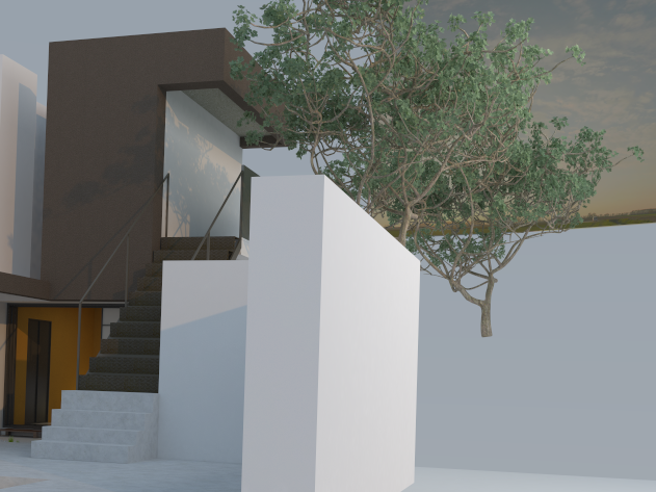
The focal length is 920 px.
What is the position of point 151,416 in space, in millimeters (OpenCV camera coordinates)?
(-1963, 1885, 9988)

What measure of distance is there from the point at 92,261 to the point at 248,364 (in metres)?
7.78

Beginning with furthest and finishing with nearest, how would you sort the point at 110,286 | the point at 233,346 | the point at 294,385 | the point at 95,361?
the point at 110,286
the point at 95,361
the point at 233,346
the point at 294,385

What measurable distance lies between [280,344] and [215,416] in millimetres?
4522

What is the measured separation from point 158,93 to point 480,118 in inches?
183

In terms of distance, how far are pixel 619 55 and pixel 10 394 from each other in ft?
52.6

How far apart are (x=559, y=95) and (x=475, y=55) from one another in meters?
13.2

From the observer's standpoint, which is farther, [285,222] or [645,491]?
[645,491]

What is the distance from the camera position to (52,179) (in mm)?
13366

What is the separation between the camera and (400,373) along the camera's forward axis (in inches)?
343

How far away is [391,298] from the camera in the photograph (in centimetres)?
821

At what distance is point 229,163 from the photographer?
16.0 meters

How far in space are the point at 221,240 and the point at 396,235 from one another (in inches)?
479

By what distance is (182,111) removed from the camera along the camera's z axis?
14.0m

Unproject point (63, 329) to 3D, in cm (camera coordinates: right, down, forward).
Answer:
(-457, 143, 1564)

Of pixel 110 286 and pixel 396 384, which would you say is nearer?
pixel 396 384

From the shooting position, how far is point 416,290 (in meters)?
9.65

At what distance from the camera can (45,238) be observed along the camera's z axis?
43.5 feet

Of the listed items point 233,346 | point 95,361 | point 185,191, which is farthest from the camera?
point 185,191

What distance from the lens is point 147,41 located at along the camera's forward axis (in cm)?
1330

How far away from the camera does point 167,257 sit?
503 inches

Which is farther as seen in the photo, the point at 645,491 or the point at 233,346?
the point at 645,491

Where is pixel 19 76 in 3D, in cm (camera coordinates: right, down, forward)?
(-485, -265, 1464)
